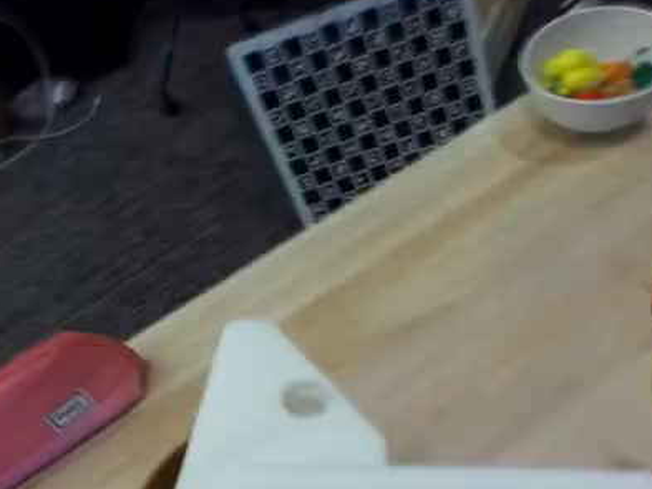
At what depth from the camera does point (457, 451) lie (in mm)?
464

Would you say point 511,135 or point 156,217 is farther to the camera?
point 156,217

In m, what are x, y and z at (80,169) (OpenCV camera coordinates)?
(-1.044, -0.319, 2.700)

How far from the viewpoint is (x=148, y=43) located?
3.20m

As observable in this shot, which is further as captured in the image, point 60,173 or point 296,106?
point 60,173

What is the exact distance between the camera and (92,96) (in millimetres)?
3047

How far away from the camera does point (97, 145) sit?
278.1cm

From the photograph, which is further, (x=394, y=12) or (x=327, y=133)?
(x=327, y=133)

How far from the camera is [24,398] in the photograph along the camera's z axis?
54.0 cm

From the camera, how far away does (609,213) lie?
0.55 metres

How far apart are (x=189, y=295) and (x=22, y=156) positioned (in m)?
1.39

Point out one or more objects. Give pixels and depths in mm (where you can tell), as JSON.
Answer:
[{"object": "bare white holder", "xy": [269, 430]}, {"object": "checkerboard panel", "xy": [359, 90], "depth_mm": 1651}]

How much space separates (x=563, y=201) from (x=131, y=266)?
190.0 centimetres

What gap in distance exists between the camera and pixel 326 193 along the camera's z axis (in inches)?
72.57

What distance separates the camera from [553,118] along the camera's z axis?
60.1 centimetres

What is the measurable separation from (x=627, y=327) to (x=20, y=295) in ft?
7.52

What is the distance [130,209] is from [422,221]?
2.00 m

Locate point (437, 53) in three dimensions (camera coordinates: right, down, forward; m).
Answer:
(0.297, -0.508, 1.596)
